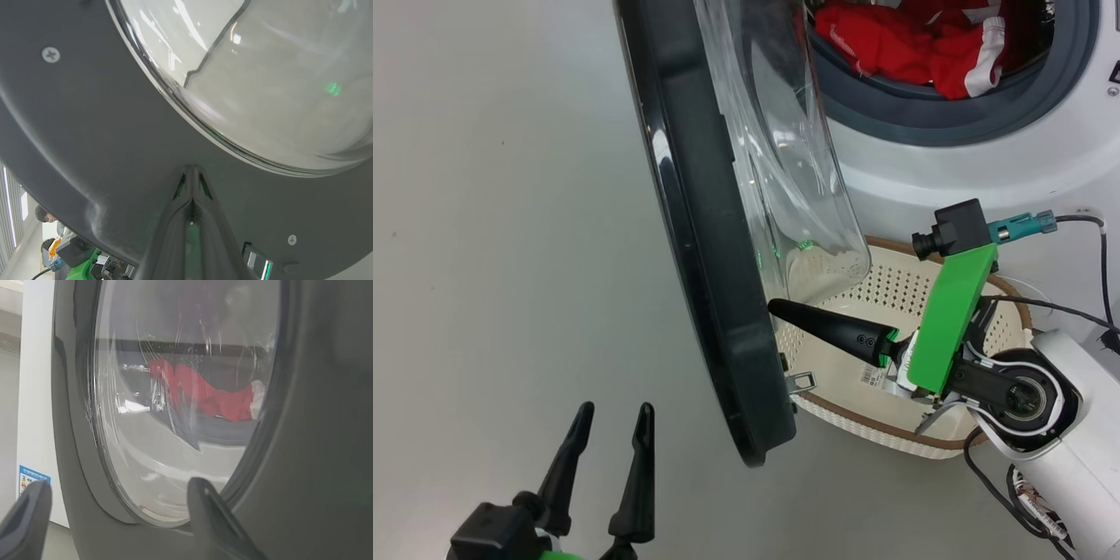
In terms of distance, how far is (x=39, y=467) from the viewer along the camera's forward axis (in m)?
0.604

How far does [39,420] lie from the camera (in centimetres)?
55.9

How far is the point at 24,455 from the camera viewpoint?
23.52 inches

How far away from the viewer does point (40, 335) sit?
49.3 cm
